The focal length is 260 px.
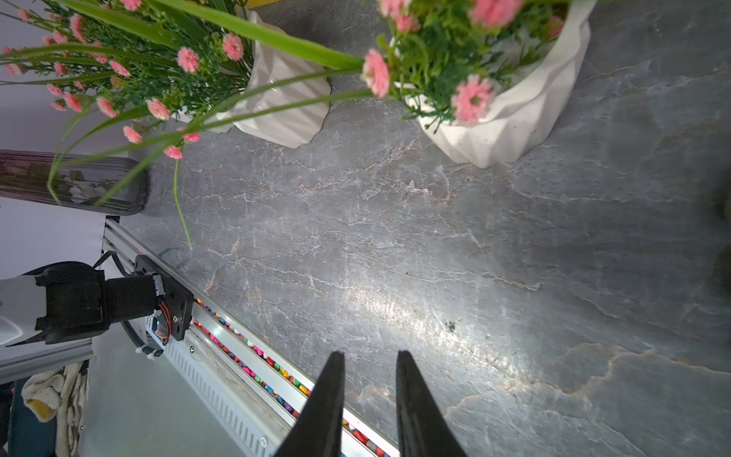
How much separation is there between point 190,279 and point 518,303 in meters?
0.428

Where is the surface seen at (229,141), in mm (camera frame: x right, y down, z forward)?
(-188, -102, 349)

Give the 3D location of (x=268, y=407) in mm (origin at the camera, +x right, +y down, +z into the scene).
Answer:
(-113, 198, 293)

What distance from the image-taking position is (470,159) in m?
0.161

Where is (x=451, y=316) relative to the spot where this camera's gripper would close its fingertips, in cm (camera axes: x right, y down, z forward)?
(6.3, 1.6, 9.8)

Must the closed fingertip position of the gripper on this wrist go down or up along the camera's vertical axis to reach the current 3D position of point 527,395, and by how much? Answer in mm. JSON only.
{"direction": "down", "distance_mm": 55}

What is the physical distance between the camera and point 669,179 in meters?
0.139

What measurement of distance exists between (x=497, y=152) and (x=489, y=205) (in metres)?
0.047

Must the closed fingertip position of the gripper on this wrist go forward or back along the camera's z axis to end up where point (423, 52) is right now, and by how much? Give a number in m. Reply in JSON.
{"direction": "back", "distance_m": 0.022}

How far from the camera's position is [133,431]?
18.56 inches

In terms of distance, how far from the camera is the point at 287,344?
0.279m

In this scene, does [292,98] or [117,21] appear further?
[292,98]

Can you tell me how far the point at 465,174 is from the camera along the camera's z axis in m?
0.192

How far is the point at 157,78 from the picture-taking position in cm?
16.2

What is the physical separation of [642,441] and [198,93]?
0.324m

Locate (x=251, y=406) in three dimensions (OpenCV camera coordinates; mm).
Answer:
(-139, 205, 306)

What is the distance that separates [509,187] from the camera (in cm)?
17.7

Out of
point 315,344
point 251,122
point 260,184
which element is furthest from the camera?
point 260,184

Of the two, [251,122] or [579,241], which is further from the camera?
[251,122]

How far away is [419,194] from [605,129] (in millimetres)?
119

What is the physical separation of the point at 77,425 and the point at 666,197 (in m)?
1.110

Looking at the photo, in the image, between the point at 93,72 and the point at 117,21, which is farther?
the point at 93,72

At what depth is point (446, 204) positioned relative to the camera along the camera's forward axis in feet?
0.652

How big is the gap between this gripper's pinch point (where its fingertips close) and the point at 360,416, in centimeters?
17.9

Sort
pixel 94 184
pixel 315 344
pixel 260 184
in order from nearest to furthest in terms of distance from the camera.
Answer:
pixel 315 344 → pixel 260 184 → pixel 94 184

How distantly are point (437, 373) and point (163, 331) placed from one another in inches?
16.93

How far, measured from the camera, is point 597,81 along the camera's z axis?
0.155 metres
